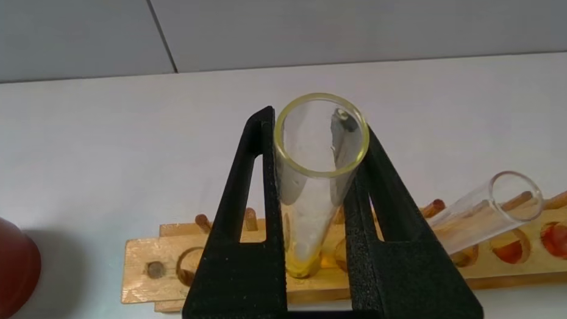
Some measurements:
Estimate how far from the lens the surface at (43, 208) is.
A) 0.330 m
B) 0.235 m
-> A)
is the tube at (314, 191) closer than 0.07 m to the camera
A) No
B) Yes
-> A)
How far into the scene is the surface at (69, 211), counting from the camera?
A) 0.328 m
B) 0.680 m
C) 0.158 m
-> A)
